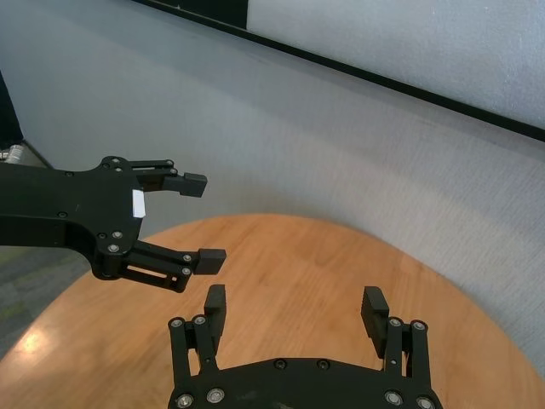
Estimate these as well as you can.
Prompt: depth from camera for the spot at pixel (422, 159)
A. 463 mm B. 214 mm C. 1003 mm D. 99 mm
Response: A.

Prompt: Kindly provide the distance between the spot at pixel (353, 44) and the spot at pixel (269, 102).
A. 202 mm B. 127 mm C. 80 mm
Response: A.

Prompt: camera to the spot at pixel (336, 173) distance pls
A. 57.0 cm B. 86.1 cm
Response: A.

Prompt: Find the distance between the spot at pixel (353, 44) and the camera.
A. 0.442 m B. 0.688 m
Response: A.

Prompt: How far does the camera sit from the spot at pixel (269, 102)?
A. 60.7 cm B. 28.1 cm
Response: A.

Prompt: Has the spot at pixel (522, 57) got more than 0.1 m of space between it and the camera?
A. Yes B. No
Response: A.

